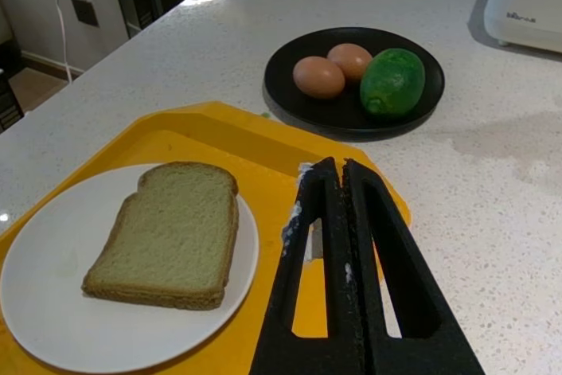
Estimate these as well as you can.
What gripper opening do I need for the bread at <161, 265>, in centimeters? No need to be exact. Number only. 10
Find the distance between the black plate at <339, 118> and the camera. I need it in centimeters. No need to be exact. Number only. 55
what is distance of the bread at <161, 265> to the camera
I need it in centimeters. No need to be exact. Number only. 41
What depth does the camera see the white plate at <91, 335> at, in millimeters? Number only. 379
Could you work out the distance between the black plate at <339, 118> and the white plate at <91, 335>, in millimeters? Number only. 323
